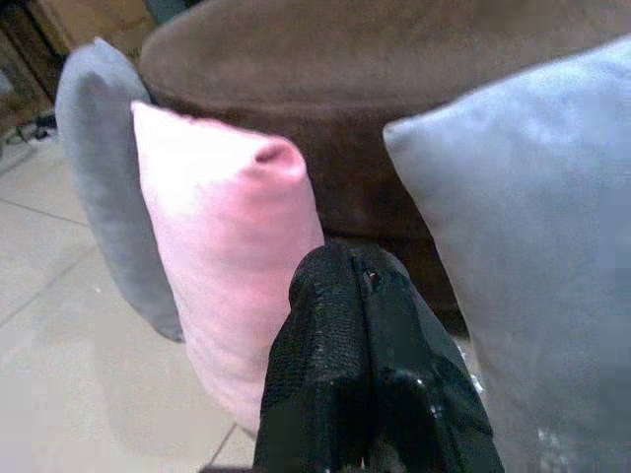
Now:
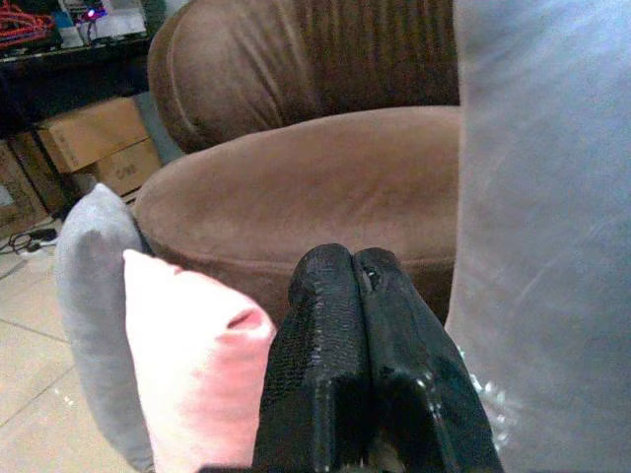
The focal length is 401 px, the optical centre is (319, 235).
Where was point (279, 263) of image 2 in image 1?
[311, 104]
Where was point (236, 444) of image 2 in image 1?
[266, 295]
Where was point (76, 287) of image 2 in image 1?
[82, 142]
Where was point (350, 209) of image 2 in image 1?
[399, 32]
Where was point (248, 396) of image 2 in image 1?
[281, 244]
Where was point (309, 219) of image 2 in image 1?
[347, 47]
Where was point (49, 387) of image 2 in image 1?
[75, 265]
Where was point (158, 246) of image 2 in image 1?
[169, 100]
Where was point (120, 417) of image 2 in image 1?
[144, 286]
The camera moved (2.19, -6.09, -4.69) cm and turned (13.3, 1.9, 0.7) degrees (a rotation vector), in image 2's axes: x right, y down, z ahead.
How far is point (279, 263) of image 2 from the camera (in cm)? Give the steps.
Same point in image 1: (311, 104)
Lens distortion: small
With the camera's turn undone = (311, 104) rotated by (-13.3, -1.9, -0.7) degrees = (297, 201)
Disparity in y = 201 − 263 = -62 px
Pixels from centre = 201 − 235 = -34 px
Depth = (focal length × move down − pixels from centre × move ahead) / disparity = (401 × (-6.09) − (-34) × (-4.69)) / (-62) = (-2442.09 − 159.46) / (-62) = -2601.55 / (-62) = 42.0 cm
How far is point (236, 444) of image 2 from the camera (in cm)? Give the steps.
Same point in image 1: (266, 295)
Lens distortion: small
With the camera's turn undone = (266, 295) rotated by (-13.3, -1.9, -0.7) degrees = (250, 397)
Disparity in y = 397 − 444 = -47 px
Pixels from centre = 397 − 235 = 162 px
Depth = (focal length × move down − pixels from centre × move ahead) / disparity = (401 × (-6.09) − 162 × (-4.69)) / (-47) = (-2442.09 − (-759.78)) / (-47) = -1682.31 / (-47) = 35.8 cm
